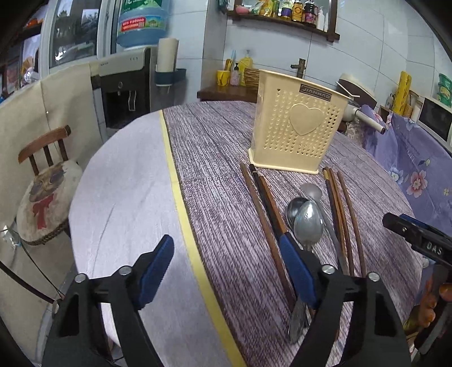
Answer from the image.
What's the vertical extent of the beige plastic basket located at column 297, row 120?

5.7 inches

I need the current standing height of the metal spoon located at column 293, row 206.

0.8 inches

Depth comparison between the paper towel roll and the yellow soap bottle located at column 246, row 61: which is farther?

the yellow soap bottle

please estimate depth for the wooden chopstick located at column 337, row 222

7.9 inches

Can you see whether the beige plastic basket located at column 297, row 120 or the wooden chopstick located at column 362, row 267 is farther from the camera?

the beige plastic basket

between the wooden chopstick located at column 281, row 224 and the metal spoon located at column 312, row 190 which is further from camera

the metal spoon

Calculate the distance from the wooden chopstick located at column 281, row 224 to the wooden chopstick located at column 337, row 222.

3.6 inches

